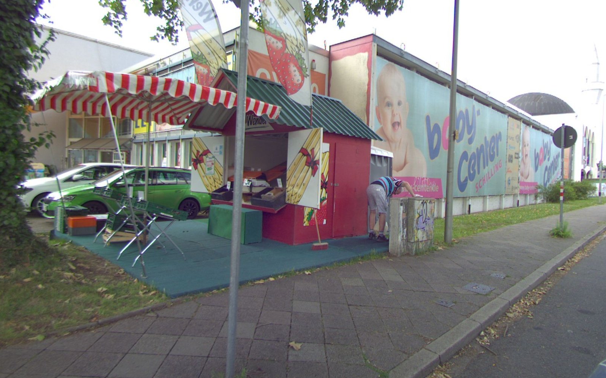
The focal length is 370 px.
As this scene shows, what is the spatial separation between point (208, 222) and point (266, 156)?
8.23ft

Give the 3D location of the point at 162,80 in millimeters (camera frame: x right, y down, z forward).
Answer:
(-1624, -1216, 4339)

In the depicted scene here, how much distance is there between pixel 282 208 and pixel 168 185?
16.0ft

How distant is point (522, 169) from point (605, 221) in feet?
61.1

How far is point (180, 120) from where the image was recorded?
26.4 feet

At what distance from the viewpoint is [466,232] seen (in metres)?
9.72

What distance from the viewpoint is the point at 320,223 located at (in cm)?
709

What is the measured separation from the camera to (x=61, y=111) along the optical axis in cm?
664

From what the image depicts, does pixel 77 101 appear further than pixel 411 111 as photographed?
No

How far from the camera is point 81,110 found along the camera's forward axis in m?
6.83

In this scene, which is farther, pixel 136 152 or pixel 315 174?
pixel 136 152

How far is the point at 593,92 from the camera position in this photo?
6807 centimetres

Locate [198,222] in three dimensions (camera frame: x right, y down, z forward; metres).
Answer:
(-2.47, 0.75, 8.88)

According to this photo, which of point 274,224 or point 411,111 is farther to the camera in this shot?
point 411,111

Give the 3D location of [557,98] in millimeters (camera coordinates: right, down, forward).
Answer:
(43054, -14749, 61868)

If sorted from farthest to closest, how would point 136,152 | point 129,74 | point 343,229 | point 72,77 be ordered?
point 136,152 > point 343,229 > point 72,77 > point 129,74

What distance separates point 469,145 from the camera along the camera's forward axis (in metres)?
22.6

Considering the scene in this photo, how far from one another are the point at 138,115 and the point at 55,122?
18.0 meters

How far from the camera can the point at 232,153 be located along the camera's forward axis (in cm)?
857

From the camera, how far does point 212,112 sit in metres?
7.77

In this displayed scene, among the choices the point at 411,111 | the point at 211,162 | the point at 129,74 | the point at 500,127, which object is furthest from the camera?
the point at 500,127

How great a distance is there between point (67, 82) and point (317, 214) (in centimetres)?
432

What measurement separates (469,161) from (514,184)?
10140mm
